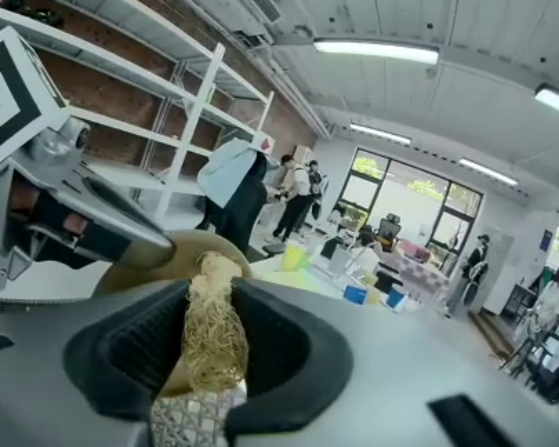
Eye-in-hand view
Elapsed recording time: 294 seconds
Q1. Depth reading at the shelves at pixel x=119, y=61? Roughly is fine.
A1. around 0.8 m

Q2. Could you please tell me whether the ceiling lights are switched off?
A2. No, they are on.

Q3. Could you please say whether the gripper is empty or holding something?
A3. It is holding something.

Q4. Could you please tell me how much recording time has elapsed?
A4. 294 seconds.

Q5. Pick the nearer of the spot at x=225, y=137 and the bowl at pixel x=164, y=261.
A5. the bowl at pixel x=164, y=261

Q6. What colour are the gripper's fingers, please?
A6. Black.

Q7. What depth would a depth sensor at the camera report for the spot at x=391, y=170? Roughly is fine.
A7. around 5.0 m

